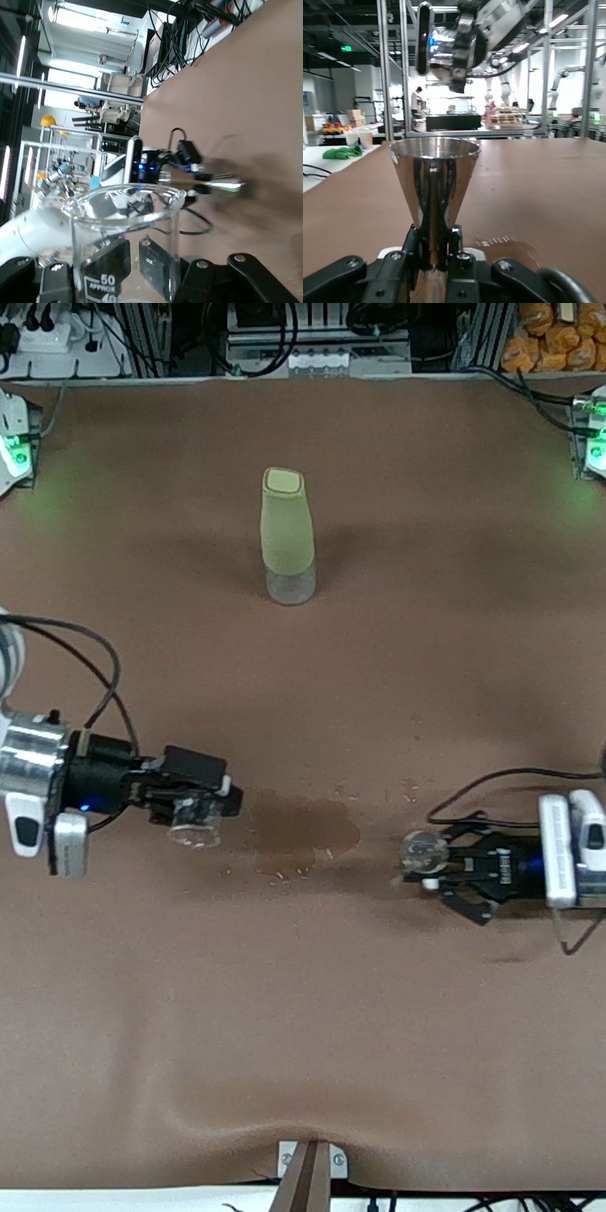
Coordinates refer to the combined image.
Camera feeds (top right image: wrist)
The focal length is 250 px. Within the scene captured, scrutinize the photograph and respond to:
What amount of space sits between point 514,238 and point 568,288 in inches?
12.03

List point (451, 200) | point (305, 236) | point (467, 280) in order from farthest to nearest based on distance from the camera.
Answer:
point (305, 236)
point (451, 200)
point (467, 280)

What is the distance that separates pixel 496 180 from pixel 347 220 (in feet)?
1.294

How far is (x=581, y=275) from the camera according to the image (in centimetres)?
29.2

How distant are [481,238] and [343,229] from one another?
23.8 cm

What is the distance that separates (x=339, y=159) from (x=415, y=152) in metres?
1.023

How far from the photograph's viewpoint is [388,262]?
112 mm

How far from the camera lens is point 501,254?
33.7 centimetres

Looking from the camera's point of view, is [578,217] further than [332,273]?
Yes

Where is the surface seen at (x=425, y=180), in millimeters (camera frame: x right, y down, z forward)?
(-13, 13, 109)

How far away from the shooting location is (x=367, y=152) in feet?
3.913

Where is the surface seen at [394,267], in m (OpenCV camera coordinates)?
(-0.027, 0.052, 0.107)

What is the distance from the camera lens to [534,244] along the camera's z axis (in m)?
0.361

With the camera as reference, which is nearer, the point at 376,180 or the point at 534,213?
the point at 534,213

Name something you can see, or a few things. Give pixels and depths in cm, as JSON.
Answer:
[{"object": "cone cup", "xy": [434, 180], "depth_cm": 10.8}]

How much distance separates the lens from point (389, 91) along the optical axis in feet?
4.571

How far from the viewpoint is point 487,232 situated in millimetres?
396

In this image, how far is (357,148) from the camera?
1.144m
